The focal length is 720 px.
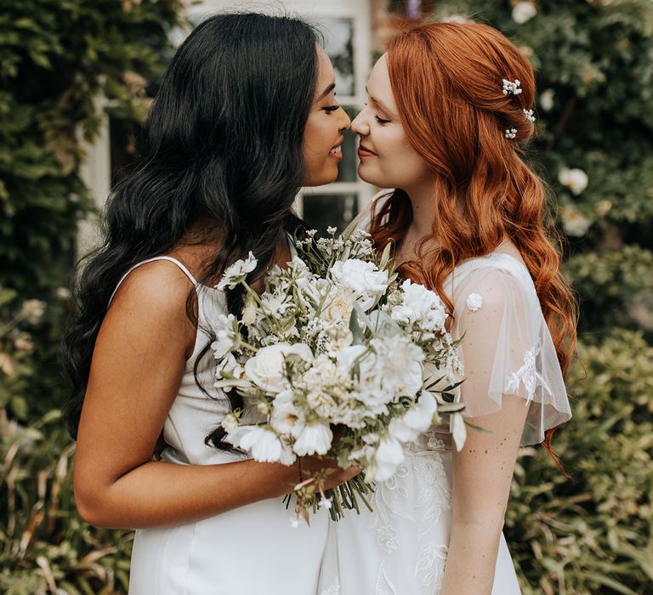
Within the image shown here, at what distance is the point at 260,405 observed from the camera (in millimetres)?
1455

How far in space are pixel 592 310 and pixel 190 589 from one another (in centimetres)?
357

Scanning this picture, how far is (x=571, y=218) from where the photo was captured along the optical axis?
14.3 feet

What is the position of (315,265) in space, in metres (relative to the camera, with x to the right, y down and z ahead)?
(-0.03, -0.09, 1.94)

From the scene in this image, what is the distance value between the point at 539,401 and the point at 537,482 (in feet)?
6.09

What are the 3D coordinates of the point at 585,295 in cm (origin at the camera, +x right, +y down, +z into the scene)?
(160, -1, 448)

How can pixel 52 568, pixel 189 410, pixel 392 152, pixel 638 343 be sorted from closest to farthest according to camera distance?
pixel 189 410 < pixel 392 152 < pixel 52 568 < pixel 638 343

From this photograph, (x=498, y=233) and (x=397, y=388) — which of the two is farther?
(x=498, y=233)

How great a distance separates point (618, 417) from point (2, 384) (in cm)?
318

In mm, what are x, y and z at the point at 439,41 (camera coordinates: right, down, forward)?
(321, -730, 2064)

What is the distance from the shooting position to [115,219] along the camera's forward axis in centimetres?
187

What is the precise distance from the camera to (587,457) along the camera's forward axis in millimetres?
3758

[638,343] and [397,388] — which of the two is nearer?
[397,388]

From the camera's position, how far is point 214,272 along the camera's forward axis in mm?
1744

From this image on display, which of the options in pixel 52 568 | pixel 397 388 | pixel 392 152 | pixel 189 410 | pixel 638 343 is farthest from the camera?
pixel 638 343

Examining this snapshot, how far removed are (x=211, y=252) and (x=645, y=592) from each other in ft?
9.49

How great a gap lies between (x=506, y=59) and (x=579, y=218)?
247 cm

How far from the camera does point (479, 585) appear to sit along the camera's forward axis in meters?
1.79

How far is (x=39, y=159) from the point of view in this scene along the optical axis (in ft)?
12.3

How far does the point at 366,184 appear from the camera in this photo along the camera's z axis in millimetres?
4852

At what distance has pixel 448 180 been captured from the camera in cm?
217

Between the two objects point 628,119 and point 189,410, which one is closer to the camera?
point 189,410

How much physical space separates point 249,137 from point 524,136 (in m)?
0.89
